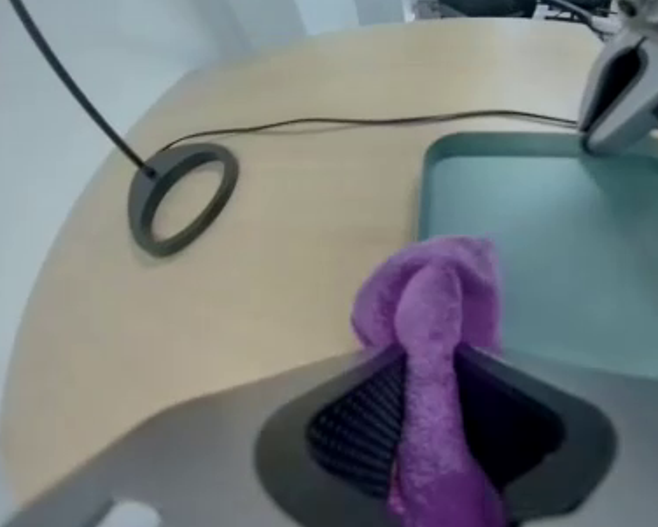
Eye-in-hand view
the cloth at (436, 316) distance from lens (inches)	4.3
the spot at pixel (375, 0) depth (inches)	35.6
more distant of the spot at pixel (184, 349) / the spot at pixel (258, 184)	spot at pixel (258, 184)
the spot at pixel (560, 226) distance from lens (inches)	5.0
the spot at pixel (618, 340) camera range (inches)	3.5
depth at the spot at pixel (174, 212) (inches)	11.4
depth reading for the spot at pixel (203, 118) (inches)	15.2
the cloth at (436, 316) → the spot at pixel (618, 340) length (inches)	4.4
